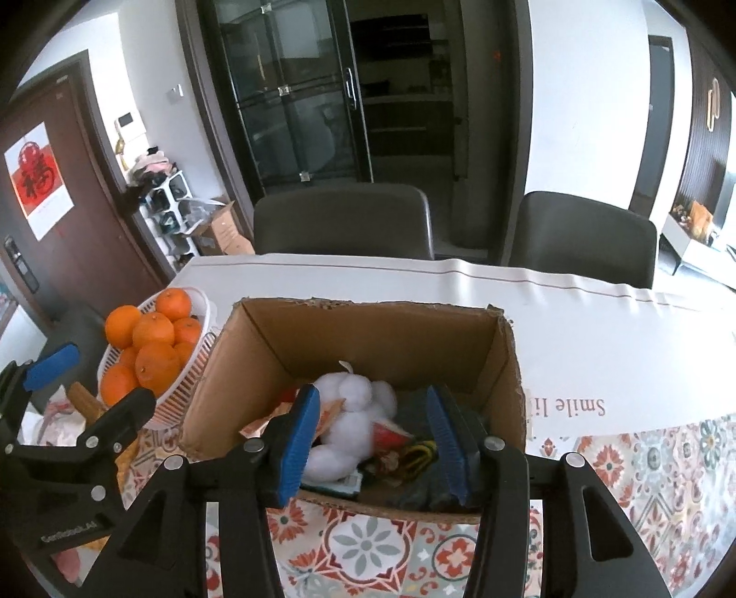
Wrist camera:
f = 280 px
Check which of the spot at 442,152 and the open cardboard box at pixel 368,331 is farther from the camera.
the spot at 442,152
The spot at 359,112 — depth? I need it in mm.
1036 mm
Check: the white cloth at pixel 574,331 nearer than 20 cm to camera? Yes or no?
no
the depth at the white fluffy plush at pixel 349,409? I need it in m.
0.234 m
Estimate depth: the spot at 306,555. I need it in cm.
21.0 cm
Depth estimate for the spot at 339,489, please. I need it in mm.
219 mm
